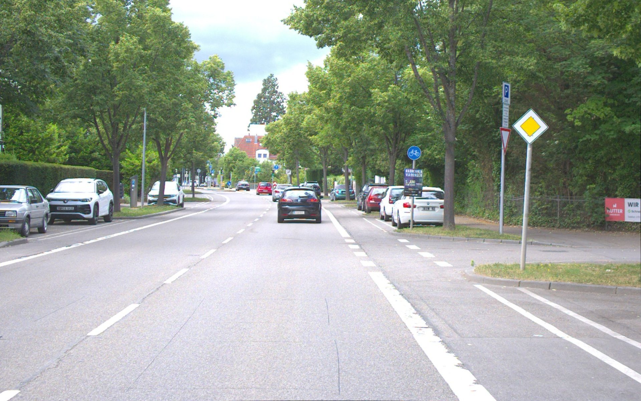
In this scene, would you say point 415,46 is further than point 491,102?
No

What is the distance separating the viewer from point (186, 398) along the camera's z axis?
818cm

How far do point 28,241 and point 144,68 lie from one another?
2323cm

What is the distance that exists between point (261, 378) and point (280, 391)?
574mm

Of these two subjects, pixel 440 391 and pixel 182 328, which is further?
pixel 182 328

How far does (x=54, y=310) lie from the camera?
1357 cm

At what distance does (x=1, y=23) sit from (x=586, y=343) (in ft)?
61.3

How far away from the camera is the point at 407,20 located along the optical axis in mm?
32902

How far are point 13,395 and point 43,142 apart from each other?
66.0 metres

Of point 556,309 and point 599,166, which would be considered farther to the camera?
point 599,166

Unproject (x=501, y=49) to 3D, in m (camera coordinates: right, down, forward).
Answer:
(5.25, -4.17, 32.73)

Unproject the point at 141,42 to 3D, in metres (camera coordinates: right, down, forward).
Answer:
(-7.06, -6.08, 45.67)

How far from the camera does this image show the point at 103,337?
11321 mm

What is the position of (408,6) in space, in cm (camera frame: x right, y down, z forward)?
(273, -572, 3468)

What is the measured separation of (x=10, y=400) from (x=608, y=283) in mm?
11101

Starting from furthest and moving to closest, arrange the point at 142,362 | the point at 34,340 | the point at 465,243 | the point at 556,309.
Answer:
the point at 465,243 → the point at 556,309 → the point at 34,340 → the point at 142,362

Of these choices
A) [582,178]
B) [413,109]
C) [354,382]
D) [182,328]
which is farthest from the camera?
[413,109]

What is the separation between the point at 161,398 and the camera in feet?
26.8

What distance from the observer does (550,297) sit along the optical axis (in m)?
15.7

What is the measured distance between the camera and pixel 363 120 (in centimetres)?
5310

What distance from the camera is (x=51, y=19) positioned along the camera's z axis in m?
28.2

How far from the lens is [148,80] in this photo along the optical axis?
1845 inches

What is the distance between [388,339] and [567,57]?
26.9 metres
